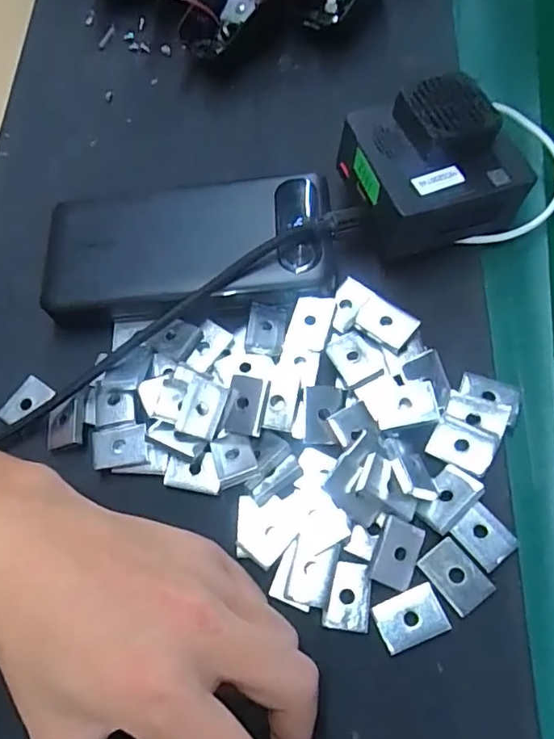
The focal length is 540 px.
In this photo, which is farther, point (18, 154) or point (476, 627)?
point (18, 154)

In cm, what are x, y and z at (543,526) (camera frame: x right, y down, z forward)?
(11.8, 7.0, 23.4)

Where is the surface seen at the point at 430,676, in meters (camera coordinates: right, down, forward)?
(0.063, 0.127, 0.214)

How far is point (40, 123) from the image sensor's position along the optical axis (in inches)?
14.66

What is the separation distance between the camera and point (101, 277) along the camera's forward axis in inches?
11.14

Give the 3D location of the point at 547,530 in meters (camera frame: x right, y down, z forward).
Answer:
(0.120, 0.071, 0.234)

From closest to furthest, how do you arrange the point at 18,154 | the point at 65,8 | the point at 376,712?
the point at 376,712
the point at 18,154
the point at 65,8

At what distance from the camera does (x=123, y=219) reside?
295mm

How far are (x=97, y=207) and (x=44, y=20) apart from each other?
0.210m

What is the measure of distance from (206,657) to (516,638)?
0.426ft

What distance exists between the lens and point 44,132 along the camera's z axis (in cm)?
36.8

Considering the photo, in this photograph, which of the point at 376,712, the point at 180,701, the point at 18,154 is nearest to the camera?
the point at 180,701

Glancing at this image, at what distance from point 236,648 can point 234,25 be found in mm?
371

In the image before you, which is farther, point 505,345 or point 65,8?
point 65,8

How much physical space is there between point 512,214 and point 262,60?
0.197 metres

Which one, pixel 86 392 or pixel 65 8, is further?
pixel 65 8

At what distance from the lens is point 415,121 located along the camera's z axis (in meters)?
0.267

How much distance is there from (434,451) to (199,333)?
0.424 ft

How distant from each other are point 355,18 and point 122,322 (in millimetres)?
248

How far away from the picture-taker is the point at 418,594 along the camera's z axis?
0.224 m

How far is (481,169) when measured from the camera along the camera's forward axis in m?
0.267

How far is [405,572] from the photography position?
22.7 centimetres

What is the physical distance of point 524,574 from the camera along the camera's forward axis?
0.224m
